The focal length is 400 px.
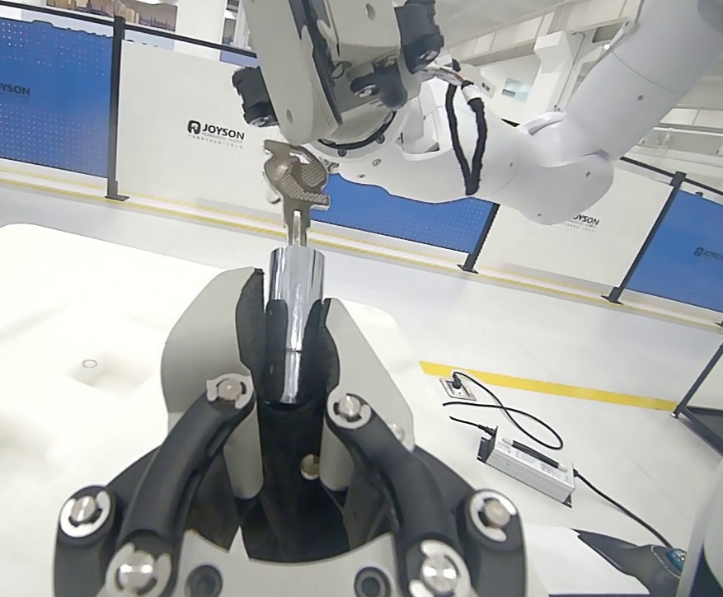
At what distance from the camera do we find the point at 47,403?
0.22 m

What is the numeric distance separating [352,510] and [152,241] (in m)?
2.54

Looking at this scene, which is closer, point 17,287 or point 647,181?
point 17,287

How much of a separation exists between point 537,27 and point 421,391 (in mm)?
6072

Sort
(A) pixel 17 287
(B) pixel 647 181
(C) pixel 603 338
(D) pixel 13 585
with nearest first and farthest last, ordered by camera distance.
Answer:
(D) pixel 13 585 < (A) pixel 17 287 < (C) pixel 603 338 < (B) pixel 647 181

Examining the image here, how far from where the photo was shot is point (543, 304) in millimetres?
3140

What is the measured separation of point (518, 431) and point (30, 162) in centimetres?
358.1

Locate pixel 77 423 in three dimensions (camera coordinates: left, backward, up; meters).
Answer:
(0.176, -0.216, -0.078)

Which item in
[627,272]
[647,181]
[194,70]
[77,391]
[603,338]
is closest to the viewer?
[77,391]

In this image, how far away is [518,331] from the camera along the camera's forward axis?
8.295ft

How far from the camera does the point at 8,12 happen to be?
7.365 ft

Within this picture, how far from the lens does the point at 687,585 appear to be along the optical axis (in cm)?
47.2

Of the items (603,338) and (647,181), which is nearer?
(603,338)

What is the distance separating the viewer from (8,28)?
2.20m

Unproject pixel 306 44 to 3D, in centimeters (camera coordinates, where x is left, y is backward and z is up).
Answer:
(1.5, -10.6, 6.9)

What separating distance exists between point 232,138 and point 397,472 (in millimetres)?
3118

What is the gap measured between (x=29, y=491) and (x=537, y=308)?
3.16 metres

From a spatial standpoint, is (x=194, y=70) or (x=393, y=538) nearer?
(x=393, y=538)

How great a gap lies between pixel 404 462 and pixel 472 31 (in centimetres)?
687.3

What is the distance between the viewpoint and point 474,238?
344.3cm

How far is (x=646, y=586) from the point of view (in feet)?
1.98

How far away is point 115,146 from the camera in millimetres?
2654

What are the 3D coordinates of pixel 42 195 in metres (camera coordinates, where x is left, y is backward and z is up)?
(2.236, -2.429, 0.738)
